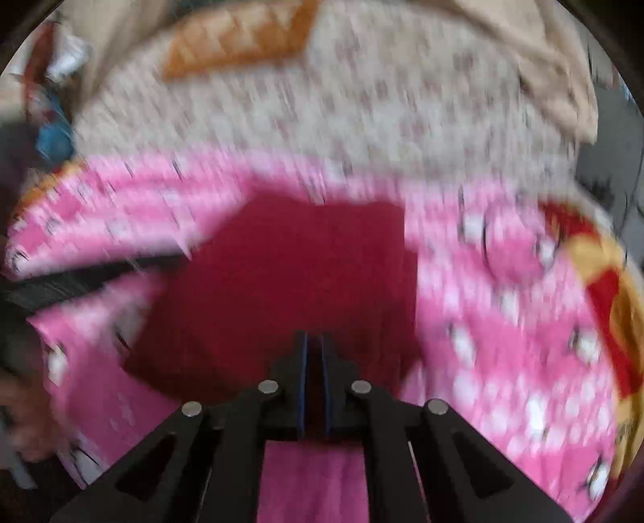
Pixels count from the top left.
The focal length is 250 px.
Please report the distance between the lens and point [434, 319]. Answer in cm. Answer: 17.7 cm.
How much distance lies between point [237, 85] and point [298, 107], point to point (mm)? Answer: 161 mm.
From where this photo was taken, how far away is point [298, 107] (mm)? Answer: 413 mm.
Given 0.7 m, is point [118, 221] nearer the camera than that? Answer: Yep.
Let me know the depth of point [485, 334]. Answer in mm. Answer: 166 mm.
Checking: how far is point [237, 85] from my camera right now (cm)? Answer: 41.1 cm.
